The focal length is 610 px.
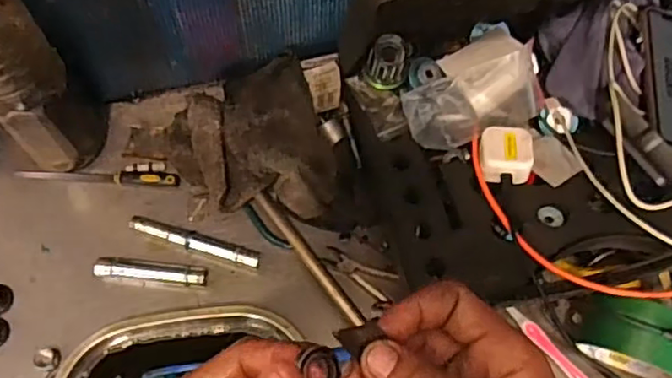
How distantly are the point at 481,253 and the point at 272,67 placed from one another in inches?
11.24

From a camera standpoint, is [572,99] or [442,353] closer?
[442,353]

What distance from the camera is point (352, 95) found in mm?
607

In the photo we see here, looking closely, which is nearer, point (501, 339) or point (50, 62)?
point (501, 339)

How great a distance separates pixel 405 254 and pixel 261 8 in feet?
0.86

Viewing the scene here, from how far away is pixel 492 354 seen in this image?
278mm

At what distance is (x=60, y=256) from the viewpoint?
582 millimetres

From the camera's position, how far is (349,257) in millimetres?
596

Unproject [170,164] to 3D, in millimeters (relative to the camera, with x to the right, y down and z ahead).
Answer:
(-168, -25, 618)

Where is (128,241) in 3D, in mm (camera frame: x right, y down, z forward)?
(-200, 51, 590)

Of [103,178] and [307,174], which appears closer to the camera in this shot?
[307,174]

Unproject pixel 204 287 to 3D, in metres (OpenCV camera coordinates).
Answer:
(-0.124, 0.093, 0.575)

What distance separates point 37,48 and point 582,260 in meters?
0.51

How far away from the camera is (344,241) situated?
0.60 meters

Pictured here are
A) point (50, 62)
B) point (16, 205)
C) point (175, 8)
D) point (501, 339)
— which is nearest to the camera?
point (501, 339)

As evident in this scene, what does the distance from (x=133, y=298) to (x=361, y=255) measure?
0.22 metres

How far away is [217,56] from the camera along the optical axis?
0.62m

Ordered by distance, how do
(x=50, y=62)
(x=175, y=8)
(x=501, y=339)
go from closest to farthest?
1. (x=501, y=339)
2. (x=50, y=62)
3. (x=175, y=8)

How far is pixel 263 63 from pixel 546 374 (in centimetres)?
45.5

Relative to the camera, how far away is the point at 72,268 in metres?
0.58

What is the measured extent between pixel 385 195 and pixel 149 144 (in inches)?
9.74

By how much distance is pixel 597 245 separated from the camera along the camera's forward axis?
55.1cm

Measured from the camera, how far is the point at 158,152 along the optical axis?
62.1cm
